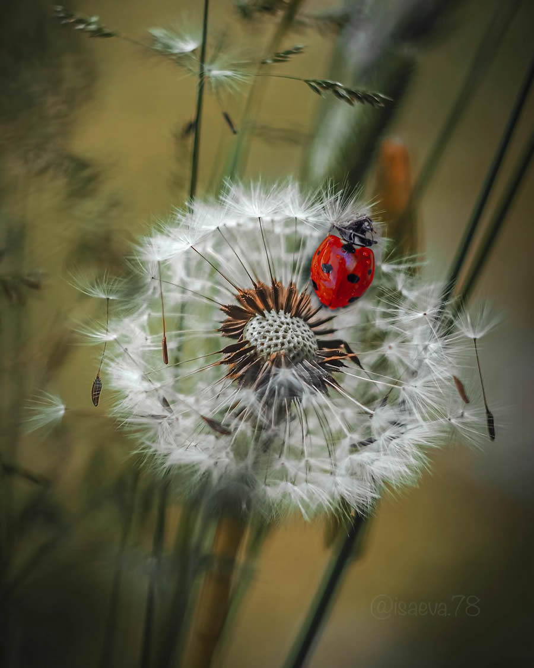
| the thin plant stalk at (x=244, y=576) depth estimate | 2.9 in |
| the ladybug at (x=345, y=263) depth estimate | 2.8 in |
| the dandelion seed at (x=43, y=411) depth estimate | 3.0 in |
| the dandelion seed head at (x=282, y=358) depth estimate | 2.7 in |
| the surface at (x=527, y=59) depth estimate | 3.1 in |
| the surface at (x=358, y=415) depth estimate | 2.9 in |
